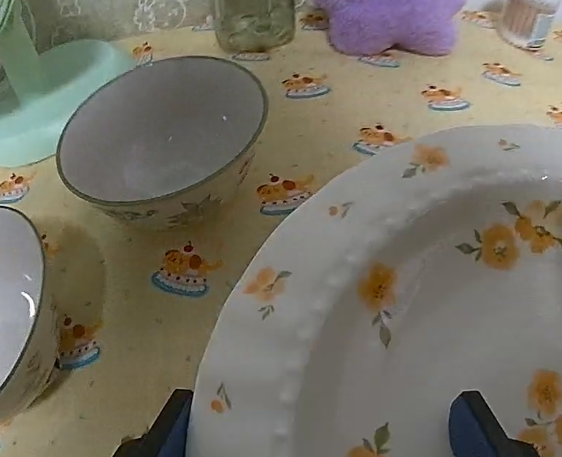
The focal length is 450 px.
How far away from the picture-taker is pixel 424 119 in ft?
1.098

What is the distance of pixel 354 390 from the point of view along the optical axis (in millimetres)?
112

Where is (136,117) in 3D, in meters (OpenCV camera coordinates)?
(-0.097, -0.075, 0.283)

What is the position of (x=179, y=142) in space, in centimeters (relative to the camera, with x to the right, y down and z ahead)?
(-6.7, -5.7, 29.0)

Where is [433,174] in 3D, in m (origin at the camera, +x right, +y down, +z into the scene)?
(0.047, -0.017, 0.133)

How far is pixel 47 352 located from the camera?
0.190 m

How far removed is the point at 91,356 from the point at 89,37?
374 mm

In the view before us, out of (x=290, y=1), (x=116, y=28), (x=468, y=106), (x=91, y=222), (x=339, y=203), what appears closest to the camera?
(x=339, y=203)

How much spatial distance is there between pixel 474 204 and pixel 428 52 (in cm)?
30.8

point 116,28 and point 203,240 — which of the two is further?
point 116,28

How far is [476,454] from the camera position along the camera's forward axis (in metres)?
0.086

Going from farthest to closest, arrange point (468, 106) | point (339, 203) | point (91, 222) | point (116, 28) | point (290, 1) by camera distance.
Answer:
point (116, 28) > point (290, 1) > point (468, 106) > point (91, 222) > point (339, 203)

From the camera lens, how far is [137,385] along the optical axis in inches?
8.97

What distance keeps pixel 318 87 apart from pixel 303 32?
99 mm

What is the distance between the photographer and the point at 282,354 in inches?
4.20

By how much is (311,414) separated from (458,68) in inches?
14.62

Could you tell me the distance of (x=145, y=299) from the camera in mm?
259

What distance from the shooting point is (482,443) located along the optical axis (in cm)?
8.3

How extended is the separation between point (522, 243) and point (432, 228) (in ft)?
0.110

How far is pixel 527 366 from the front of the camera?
11.8 cm

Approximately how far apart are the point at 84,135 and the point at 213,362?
0.682ft

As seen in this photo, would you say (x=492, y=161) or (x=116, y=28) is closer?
(x=492, y=161)

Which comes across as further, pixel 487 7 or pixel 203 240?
pixel 487 7
